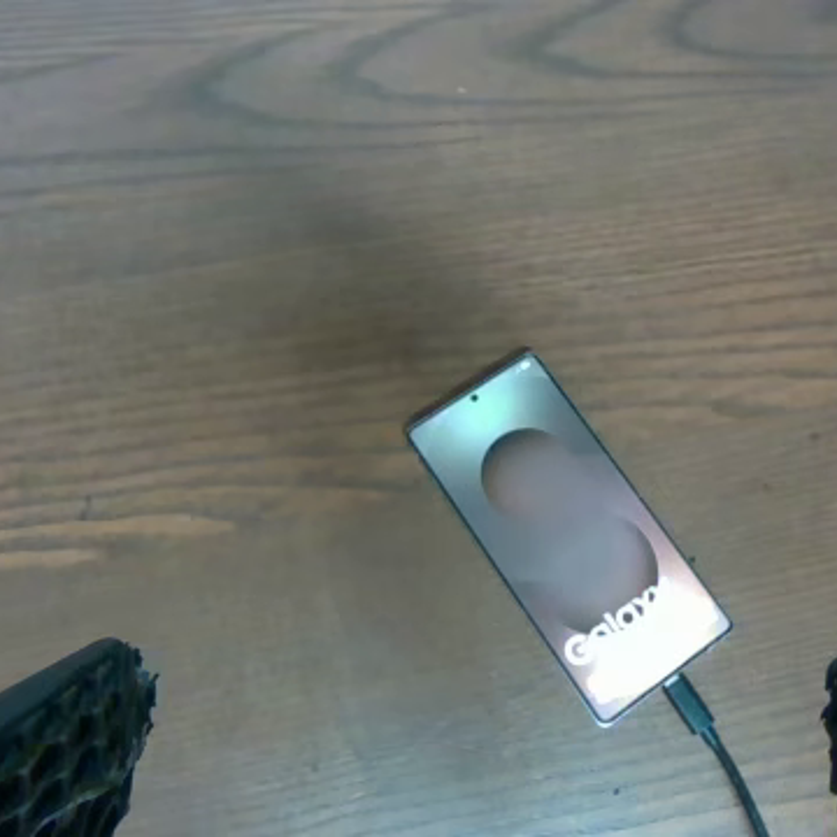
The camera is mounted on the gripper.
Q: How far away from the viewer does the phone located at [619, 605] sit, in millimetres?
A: Roughly 344 millimetres.
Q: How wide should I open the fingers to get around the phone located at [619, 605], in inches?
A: Probably around 2.9 inches.
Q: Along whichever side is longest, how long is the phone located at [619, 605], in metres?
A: About 0.164 metres, I think.
